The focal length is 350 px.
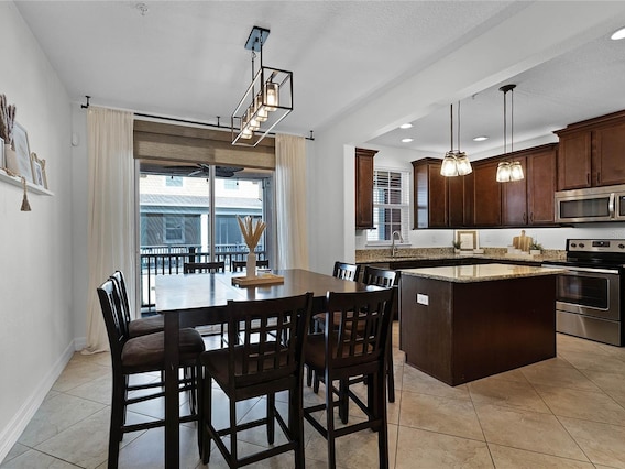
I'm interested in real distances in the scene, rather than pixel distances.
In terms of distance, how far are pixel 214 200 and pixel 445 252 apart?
413cm

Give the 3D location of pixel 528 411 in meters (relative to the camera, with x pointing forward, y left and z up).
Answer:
(2.48, -1.50, -1.23)

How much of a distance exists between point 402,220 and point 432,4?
158 inches

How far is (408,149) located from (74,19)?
4898mm

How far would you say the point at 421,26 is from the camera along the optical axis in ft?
8.12

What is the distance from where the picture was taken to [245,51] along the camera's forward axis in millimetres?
2723

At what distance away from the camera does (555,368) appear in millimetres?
3296

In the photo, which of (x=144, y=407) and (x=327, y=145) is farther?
(x=327, y=145)

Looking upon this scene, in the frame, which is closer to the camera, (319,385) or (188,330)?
(188,330)

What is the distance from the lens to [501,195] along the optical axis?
558 cm

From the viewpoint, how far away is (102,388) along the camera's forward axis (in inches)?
107

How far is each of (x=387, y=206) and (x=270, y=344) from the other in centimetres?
451

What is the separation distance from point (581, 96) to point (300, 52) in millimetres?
3029

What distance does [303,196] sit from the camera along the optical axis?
4807mm

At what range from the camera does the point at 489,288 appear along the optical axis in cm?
305

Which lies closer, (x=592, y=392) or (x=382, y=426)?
(x=382, y=426)

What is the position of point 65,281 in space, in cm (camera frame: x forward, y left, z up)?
(328, 243, -46)

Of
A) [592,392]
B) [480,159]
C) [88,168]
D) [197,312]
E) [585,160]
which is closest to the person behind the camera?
[197,312]

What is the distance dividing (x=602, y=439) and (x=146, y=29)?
397cm

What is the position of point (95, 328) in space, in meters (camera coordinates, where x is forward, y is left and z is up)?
(3.53, 2.29, -0.99)

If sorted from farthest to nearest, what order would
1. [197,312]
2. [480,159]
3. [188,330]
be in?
[480,159]
[188,330]
[197,312]

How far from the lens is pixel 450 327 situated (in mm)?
2867

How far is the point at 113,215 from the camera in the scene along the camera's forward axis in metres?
3.67
